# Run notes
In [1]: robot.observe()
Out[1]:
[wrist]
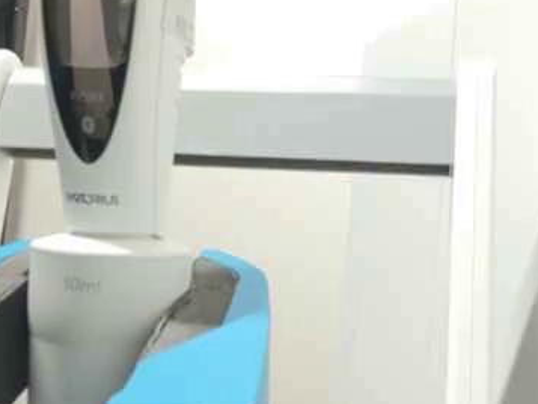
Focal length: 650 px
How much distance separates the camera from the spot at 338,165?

34.3 cm, roughly.

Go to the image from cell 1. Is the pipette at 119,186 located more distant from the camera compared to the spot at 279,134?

No.

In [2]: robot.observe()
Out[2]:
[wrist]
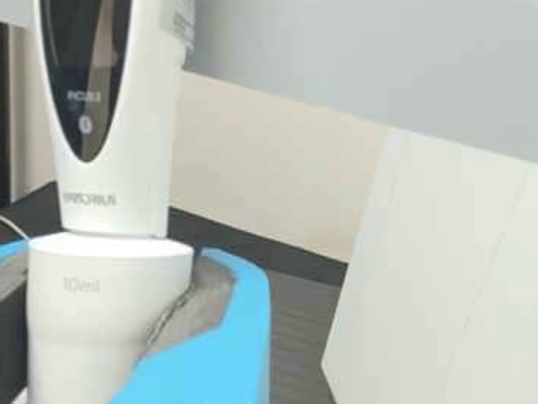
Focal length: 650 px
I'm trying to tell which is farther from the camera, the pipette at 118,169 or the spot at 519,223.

The spot at 519,223 is further.

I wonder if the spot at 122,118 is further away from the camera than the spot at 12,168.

No.

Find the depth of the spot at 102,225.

Approximately 11.7 cm.

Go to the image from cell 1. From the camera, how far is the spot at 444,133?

About 32.8 cm.

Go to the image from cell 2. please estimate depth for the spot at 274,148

Maybe 101.7 cm.

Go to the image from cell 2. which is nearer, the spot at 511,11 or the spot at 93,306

The spot at 93,306 is nearer.

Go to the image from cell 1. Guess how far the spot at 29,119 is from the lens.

Approximately 38.2 cm.

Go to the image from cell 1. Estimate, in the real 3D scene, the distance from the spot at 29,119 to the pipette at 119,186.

Around 28.7 cm, point to point.

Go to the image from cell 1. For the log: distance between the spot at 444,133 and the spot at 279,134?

Looks like 8.6 cm.

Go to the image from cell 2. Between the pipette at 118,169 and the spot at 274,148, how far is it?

Somewhere around 90.5 cm.

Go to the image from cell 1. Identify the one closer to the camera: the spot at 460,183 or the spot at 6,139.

It's the spot at 460,183.

